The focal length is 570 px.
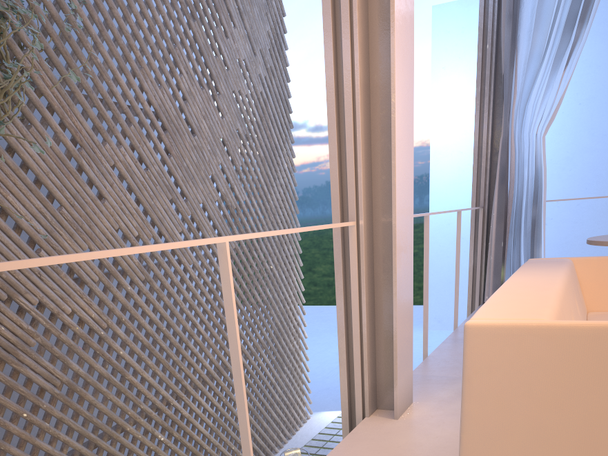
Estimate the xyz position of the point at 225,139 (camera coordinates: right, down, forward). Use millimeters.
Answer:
(-517, -534, 4240)

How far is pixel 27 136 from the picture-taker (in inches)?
99.8

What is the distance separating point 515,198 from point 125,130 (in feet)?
6.42

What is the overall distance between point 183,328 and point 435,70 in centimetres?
698

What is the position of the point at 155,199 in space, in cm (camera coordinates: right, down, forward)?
(-80, -13, 334)

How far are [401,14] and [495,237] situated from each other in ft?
5.82

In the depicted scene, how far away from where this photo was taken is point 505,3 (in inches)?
114

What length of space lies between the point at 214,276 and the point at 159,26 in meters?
1.32

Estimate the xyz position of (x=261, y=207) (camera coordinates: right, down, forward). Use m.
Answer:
(-0.33, -0.13, 4.75)

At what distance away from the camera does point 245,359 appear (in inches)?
171

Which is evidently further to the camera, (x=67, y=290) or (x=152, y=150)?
(x=152, y=150)

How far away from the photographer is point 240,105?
4.55 metres

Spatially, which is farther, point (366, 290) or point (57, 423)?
point (57, 423)

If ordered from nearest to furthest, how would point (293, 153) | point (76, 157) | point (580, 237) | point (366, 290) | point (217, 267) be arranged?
point (366, 290) → point (76, 157) → point (217, 267) → point (293, 153) → point (580, 237)

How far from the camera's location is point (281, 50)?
5.44 meters

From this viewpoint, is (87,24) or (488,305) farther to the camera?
(87,24)

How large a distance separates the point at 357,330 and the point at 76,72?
2.02m

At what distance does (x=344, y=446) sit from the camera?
4.09 ft

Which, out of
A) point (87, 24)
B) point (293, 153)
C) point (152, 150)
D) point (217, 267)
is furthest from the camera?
point (293, 153)

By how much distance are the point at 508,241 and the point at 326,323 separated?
794 centimetres

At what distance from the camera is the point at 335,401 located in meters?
6.02

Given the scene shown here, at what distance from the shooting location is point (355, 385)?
145cm

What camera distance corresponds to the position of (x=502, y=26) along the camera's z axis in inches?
115
